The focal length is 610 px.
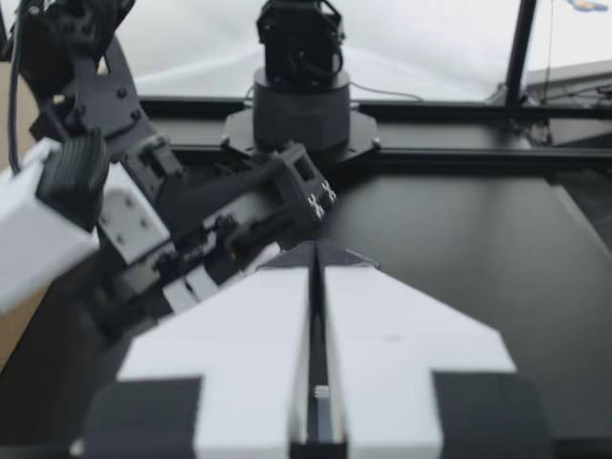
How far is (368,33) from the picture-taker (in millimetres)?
1036

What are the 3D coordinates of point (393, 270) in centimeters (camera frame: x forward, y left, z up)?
(58.1, -6.5, -4.2)

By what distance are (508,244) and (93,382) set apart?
0.409 meters

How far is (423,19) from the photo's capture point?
988 millimetres

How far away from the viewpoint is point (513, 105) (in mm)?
904

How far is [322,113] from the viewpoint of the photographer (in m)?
0.723

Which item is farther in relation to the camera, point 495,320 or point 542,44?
point 542,44

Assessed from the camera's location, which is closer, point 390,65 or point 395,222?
point 395,222

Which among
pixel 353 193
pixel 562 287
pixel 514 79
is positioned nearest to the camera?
pixel 562 287

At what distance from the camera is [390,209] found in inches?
26.57

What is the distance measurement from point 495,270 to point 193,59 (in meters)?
0.687

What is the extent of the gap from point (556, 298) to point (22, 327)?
1.508 feet

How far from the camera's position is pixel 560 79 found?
1111mm

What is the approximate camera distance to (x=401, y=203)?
68.6 centimetres

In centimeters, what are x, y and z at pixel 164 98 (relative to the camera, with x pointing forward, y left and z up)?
(89.9, 23.5, 18.9)

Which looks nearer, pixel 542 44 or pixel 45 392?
pixel 45 392

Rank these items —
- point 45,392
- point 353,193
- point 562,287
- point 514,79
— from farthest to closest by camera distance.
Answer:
point 514,79
point 353,193
point 562,287
point 45,392

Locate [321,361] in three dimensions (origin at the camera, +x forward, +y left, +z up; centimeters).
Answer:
(47.3, 0.2, -10.5)

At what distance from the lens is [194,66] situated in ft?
3.436

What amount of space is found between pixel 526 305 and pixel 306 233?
0.737 ft

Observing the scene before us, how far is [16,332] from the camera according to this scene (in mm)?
489

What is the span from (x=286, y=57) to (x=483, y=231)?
0.958ft

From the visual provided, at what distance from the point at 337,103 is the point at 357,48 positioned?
14.68 inches
